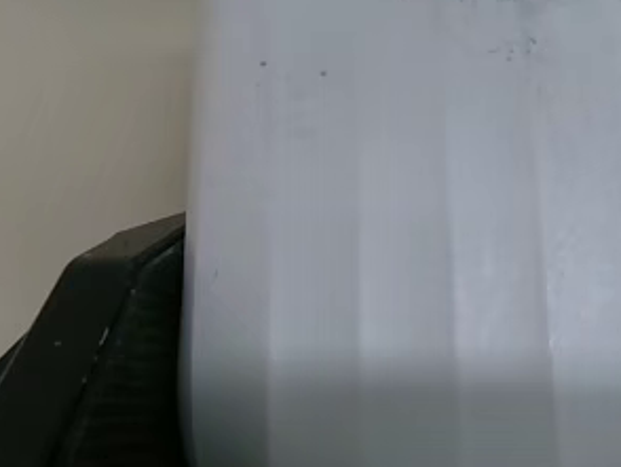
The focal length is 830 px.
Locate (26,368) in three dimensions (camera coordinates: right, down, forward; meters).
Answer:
(-0.022, 0.011, 0.068)

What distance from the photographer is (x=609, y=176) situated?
0.229 feet

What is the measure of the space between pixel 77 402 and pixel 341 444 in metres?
0.021

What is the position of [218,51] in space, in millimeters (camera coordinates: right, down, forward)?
(-9, -18, 84)

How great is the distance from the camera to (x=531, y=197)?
7.1cm

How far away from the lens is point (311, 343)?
7.0cm

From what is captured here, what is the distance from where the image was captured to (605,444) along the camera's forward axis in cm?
6.4

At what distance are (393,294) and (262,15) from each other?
0.105ft

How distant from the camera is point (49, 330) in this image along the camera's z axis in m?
0.072

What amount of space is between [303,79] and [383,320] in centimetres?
2.5

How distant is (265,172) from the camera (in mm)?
77

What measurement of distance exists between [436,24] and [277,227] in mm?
25

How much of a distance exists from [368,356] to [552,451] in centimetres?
1.7

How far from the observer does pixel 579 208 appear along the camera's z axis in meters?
0.070

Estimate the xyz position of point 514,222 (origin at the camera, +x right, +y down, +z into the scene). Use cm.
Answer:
(1.8, -0.1, 7.0)

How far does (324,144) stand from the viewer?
7.7cm

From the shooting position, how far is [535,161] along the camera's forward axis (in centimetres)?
7.2

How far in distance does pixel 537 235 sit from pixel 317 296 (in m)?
0.020
